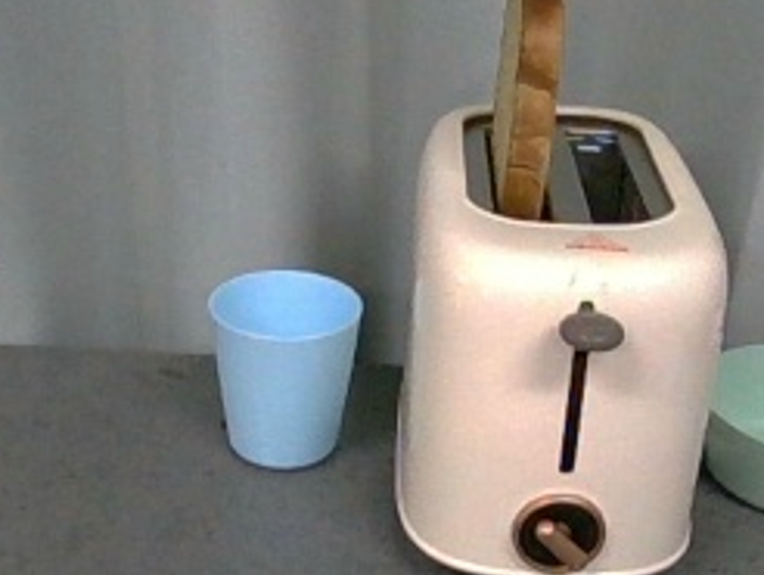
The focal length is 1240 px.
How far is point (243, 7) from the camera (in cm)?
65.4
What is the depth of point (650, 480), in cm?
53.0
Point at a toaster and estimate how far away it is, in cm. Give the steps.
Pixel: (563, 331)
Edge pixels: (411, 332), (714, 359)
Apparent span = sqrt((714 - 411)**2 + (359 - 332)**2) = 304 px
True span ~ 12.6 cm
Depth = focal length * true span / apparent span = 1240 * 12.6 / 304 = 51.4 cm
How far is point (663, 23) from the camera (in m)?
0.69
